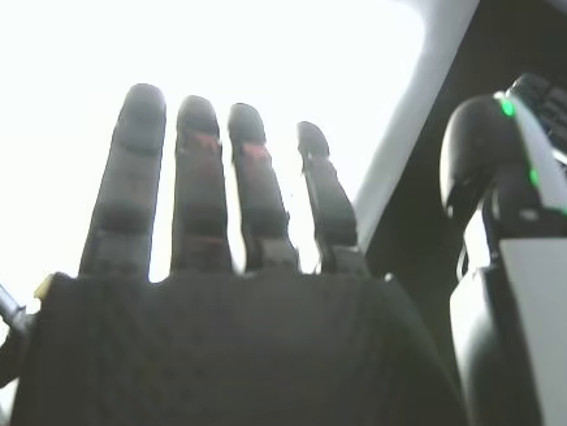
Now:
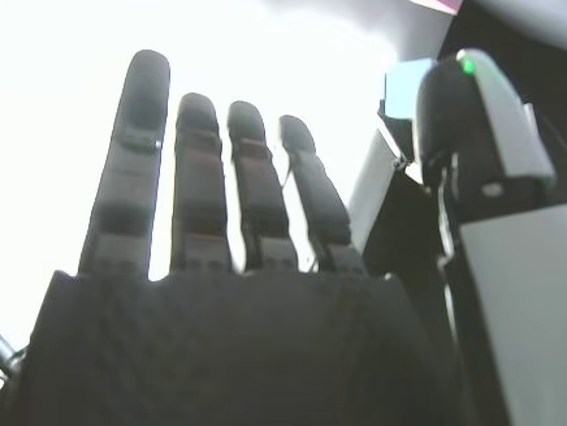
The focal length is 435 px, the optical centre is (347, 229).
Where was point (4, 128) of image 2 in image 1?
[10, 79]
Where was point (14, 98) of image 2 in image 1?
[21, 48]
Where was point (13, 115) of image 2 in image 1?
[19, 66]
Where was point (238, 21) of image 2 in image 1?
out of view
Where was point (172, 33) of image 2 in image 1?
out of view
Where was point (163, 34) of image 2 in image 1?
out of view
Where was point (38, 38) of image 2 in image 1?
out of view
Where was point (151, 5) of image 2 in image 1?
out of view
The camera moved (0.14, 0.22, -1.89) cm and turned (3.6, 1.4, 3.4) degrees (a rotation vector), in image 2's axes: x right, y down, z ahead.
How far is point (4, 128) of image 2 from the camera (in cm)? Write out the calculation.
Same point in image 1: (10, 79)
Lens distortion: too large to triangulate
Depth by eye ≈ 44.6 cm
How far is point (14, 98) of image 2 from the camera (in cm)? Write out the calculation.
Same point in image 1: (21, 48)
Lens distortion: too large to triangulate
Depth by eye ≈ 43.7 cm
